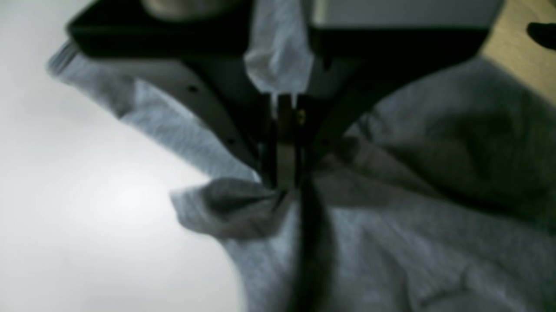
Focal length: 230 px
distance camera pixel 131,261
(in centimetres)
16.1 cm

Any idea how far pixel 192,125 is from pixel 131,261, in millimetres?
103 mm

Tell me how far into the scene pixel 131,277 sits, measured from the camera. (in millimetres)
157 mm

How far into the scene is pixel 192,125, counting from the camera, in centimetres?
17.9 cm

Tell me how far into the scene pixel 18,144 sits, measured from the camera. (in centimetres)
20.8 cm

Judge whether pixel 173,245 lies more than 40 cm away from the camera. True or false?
False

